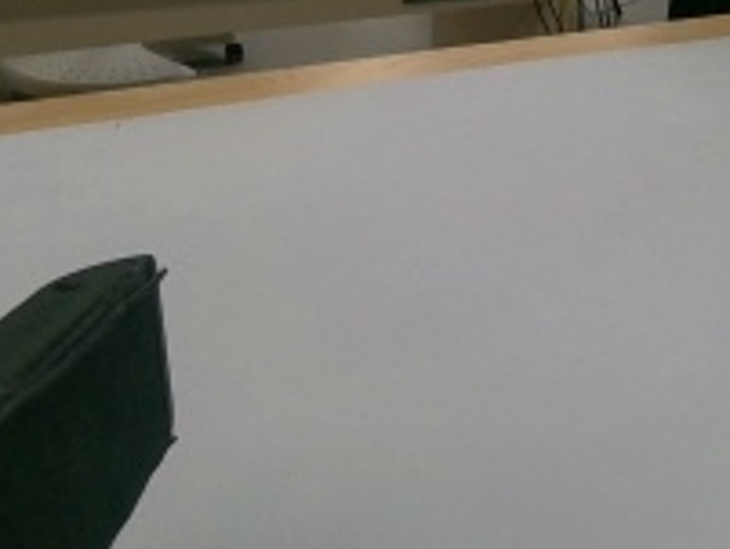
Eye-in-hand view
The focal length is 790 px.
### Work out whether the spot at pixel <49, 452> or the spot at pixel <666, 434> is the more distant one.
The spot at pixel <666, 434>, I'd say.

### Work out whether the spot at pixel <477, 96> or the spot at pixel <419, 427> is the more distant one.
The spot at pixel <477, 96>, I'd say.

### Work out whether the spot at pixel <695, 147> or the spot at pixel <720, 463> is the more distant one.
The spot at pixel <695, 147>, I'd say.

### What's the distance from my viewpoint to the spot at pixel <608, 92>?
43.3 cm from the camera.

